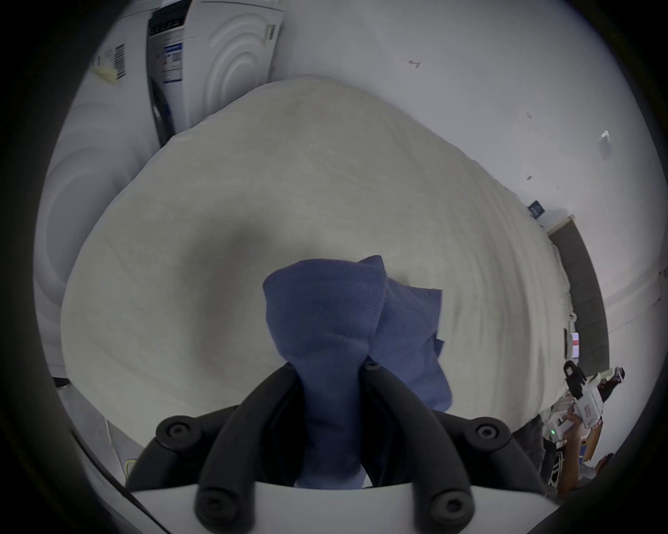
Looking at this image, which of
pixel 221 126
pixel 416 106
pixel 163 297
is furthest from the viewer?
pixel 416 106

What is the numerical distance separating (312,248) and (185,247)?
0.16m

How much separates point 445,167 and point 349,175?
40.8cm

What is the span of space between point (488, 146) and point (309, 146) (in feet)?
3.54

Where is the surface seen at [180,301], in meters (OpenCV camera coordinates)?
(-0.161, 0.035, 0.164)

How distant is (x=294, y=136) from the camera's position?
0.33m

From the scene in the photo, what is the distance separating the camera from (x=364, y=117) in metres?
0.48

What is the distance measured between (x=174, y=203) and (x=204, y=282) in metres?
0.13

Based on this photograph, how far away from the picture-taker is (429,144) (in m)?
0.58

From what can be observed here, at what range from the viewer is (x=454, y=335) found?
26.4cm

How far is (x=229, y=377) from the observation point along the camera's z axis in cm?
15.5

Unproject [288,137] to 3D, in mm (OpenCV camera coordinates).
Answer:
(-89, -253, 323)

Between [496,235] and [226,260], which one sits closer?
[226,260]

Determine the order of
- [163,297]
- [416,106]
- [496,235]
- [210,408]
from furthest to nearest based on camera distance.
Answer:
1. [416,106]
2. [496,235]
3. [163,297]
4. [210,408]

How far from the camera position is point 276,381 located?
77mm

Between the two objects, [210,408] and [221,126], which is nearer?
[210,408]

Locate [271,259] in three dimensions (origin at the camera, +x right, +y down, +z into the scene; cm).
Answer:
(-7.3, -1.0, 22.1)

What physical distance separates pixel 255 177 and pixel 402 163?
0.33 m

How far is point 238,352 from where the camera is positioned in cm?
16.8

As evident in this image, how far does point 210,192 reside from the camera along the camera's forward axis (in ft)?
0.73

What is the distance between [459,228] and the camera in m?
0.38

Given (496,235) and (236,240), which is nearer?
(236,240)

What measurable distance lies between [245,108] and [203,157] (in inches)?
8.44
